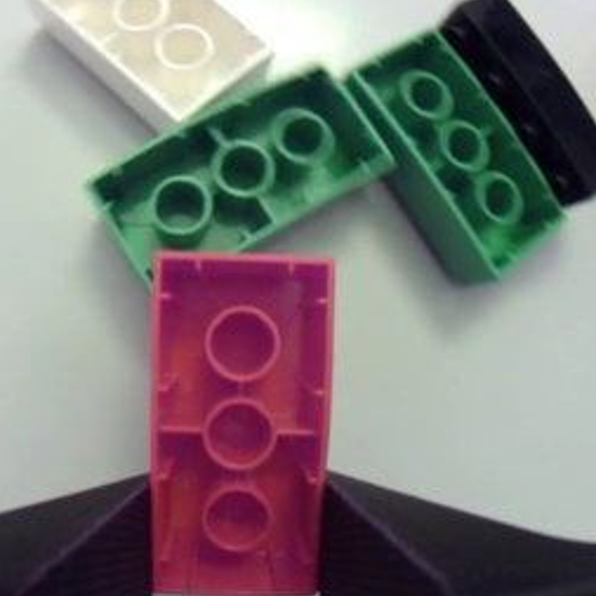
1. From this photo, how wide is the red brick at (x=239, y=418) in centimetres? Format: JSON
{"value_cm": 3.2}
2. Please tell me whether the dark green brick at (x=239, y=175) or the red brick at (x=239, y=418) is farther from the camera. Format: JSON
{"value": "dark green brick"}
3. How far away from the viewer does the white brick at (x=144, y=27) sit in centimetres? Format: JSON
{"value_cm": 11.4}
